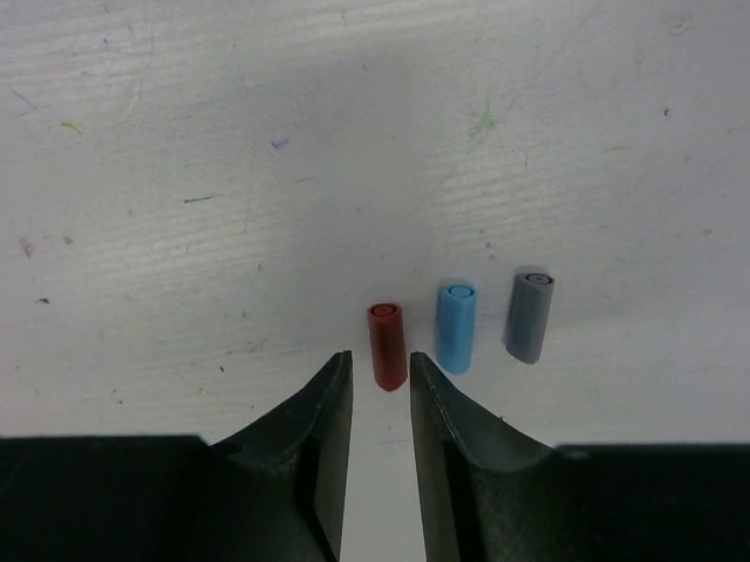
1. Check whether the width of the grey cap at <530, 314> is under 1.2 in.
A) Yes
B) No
A
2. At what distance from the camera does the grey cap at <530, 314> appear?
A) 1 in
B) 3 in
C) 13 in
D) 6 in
D
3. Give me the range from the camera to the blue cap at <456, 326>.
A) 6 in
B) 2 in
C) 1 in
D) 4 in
A
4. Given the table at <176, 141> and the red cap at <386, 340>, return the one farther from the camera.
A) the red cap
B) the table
A
